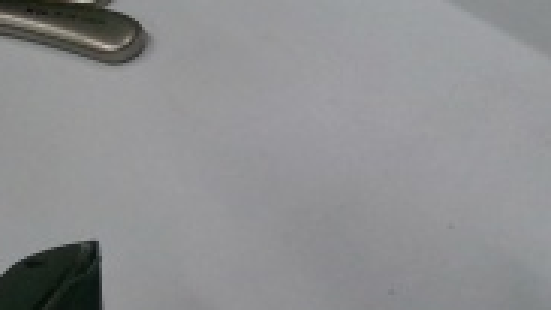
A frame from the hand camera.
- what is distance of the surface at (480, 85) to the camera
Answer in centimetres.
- roughly 18.2 cm
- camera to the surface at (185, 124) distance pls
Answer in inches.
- roughly 7.0 in
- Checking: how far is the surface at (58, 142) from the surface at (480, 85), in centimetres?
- roughly 11.5 cm
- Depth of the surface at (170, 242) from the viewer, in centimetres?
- roughly 15.2 cm
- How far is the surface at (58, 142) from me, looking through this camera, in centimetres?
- roughly 17.7 cm
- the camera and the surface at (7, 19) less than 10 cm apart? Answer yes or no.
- no
